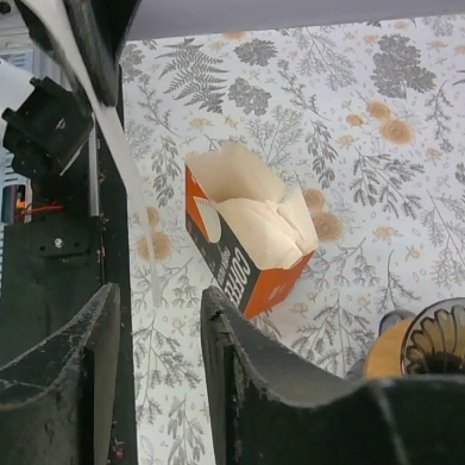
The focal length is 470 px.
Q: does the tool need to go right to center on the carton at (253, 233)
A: Yes
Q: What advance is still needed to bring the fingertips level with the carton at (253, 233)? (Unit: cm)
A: 19.9
